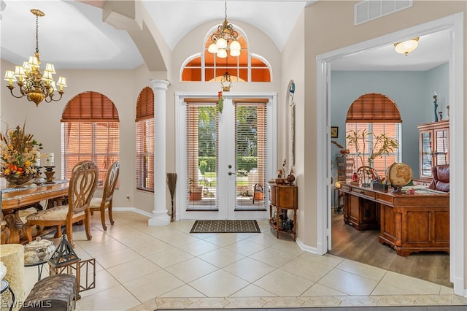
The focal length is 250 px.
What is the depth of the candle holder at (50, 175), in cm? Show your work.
Opposite edges: (49, 165), (50, 183)
True span ≈ 30.8 cm
Span in pixels = √((50 − 49)² + (183 − 165)²) = 18 px
Distance = focal length × true span ÷ span in pixels = 250 × 30.8 ÷ 18 = 427.8 cm
